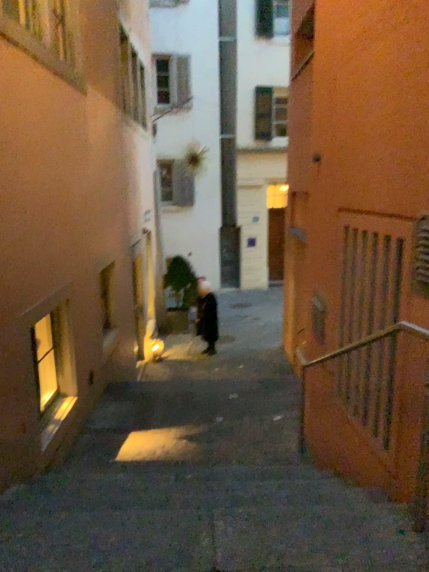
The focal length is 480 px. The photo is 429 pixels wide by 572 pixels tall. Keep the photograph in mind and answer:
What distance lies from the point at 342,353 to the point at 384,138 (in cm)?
135

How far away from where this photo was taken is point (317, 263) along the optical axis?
11.6 ft

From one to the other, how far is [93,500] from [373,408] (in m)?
1.55

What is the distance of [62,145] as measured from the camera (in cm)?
420

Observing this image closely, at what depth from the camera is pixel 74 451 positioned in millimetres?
3891

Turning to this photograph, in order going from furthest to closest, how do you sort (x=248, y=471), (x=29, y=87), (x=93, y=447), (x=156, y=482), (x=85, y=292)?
(x=85, y=292)
(x=93, y=447)
(x=29, y=87)
(x=248, y=471)
(x=156, y=482)

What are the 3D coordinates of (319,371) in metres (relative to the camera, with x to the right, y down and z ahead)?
(0.78, 0.67, 3.50)

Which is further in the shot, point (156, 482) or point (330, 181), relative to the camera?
point (330, 181)

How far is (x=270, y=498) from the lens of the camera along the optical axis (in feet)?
8.05

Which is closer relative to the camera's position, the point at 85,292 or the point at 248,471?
the point at 248,471

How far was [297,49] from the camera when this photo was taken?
403 cm

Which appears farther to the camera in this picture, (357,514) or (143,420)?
(143,420)

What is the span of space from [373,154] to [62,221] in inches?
108

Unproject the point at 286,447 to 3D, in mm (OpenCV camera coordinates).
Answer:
(613, 1415, 4031)

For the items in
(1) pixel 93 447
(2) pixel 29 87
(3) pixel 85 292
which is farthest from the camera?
(3) pixel 85 292

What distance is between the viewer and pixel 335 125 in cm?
300

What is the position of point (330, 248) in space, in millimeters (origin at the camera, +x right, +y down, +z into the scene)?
(772, -209, 3139)

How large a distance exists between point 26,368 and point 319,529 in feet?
7.09

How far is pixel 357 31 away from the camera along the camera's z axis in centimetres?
263

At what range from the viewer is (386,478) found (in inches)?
97.3

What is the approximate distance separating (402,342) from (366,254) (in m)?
0.57

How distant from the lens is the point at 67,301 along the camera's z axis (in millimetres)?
4363

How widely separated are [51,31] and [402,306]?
142 inches
